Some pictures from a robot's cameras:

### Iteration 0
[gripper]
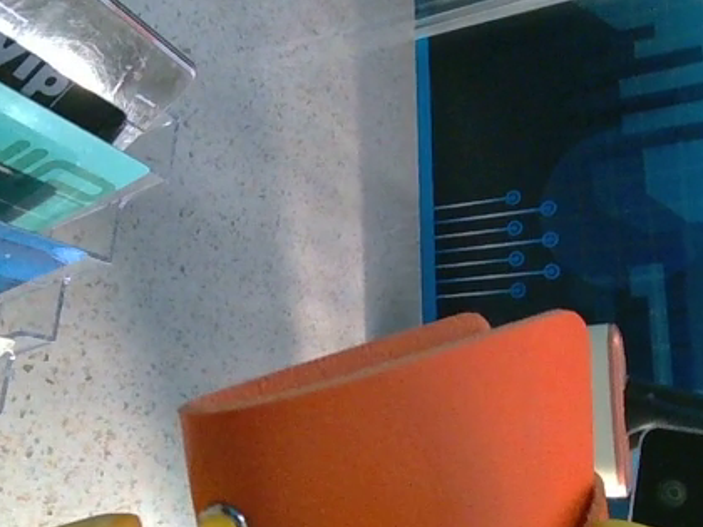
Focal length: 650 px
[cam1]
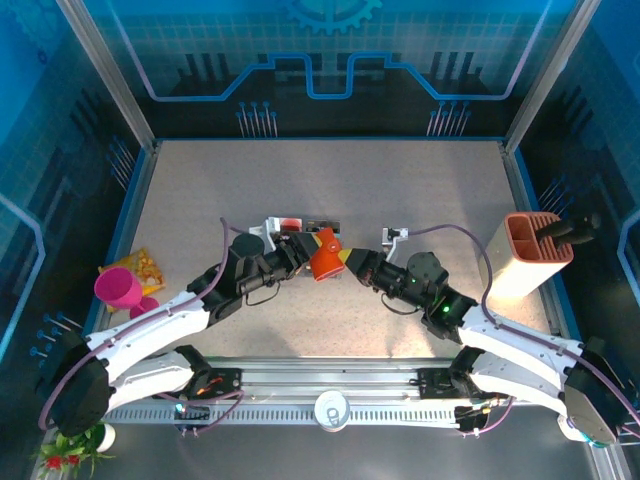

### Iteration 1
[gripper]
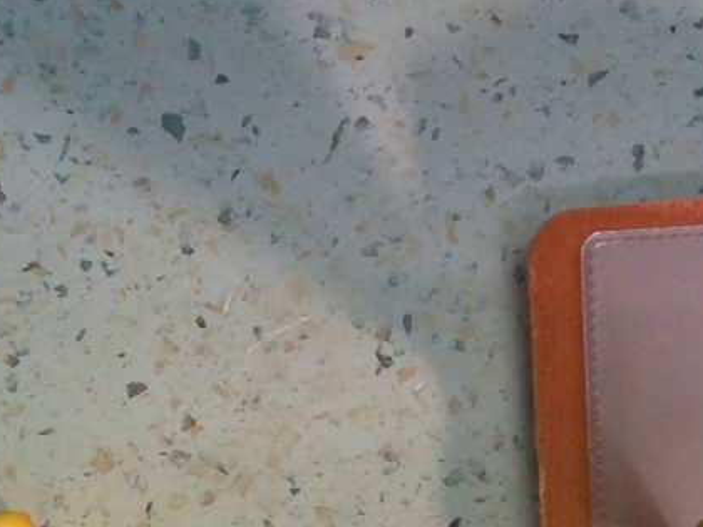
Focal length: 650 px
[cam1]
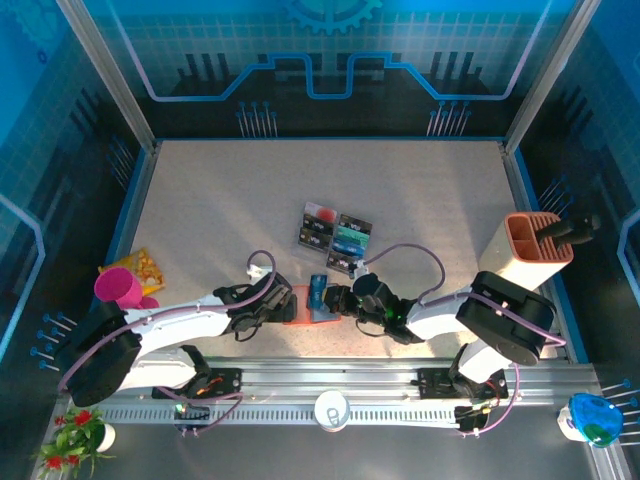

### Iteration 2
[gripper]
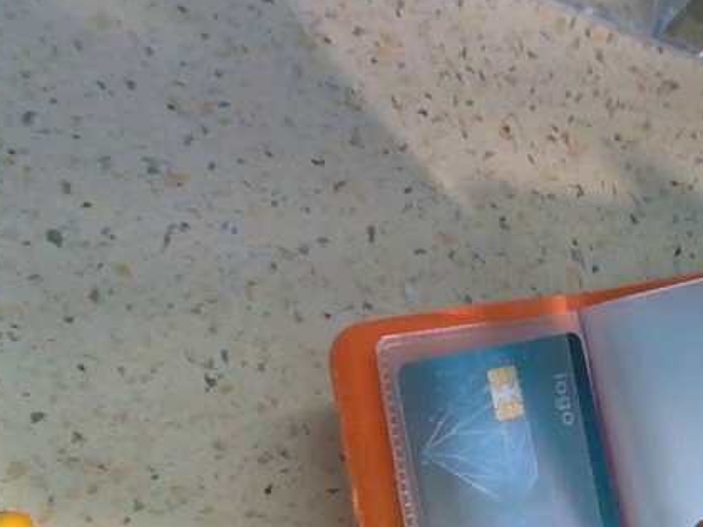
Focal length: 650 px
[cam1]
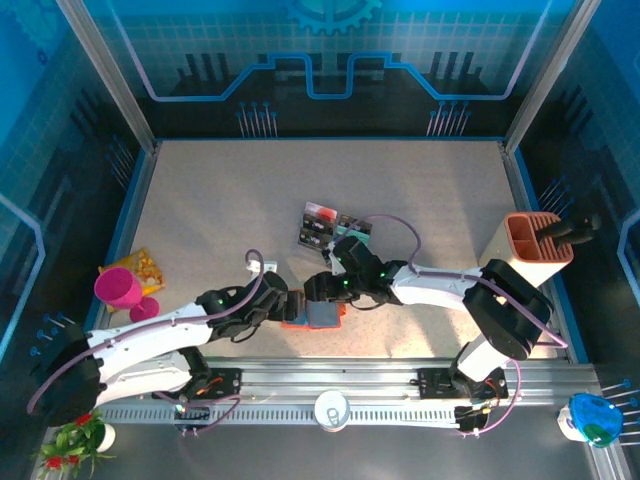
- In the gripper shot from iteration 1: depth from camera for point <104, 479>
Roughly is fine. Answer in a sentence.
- Point <104, 479> sits about 9 cm away.
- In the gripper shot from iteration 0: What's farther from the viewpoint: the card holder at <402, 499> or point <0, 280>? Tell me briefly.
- Probably point <0, 280>.
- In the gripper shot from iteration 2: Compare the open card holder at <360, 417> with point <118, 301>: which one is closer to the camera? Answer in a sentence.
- The open card holder at <360, 417> is closer.
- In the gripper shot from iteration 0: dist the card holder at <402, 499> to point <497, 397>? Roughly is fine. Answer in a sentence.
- It's about 2 cm.
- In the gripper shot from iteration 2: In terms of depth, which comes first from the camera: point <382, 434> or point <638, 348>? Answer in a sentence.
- Point <382, 434> is in front.
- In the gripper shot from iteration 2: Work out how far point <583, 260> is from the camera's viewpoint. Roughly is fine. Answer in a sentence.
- The camera is 17 cm from point <583, 260>.
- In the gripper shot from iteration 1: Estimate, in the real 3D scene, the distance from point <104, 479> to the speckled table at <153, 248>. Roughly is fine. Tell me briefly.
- Roughly 4 cm.
